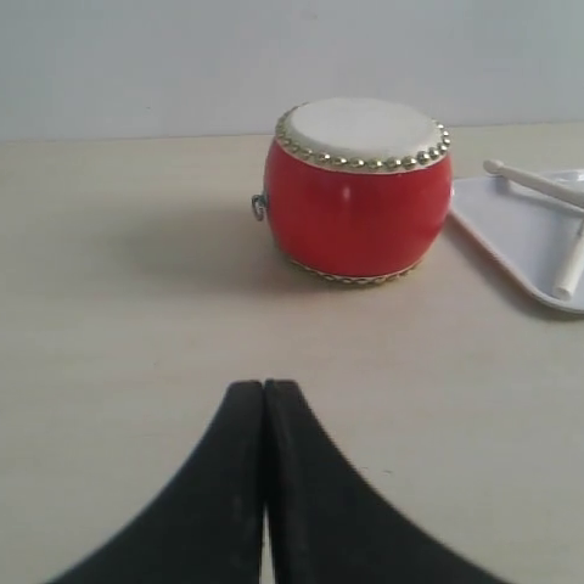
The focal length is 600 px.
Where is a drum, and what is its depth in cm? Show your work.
Location: (354, 200)
Endpoints: (266, 159), (444, 217)
Apparent size = sqrt((444 - 266)**2 + (217 - 159)**2) = 187 px
Physical size ~ 13.3 cm
Depth = focal length * physical size / apparent size = 600 * 13.3 / 187 = 42.7 cm
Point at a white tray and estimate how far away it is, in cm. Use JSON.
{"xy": [522, 225], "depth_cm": 51.2}
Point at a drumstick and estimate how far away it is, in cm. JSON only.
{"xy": [571, 273], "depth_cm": 43.5}
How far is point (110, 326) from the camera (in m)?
0.40
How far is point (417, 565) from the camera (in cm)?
6.1
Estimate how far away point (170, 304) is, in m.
0.42
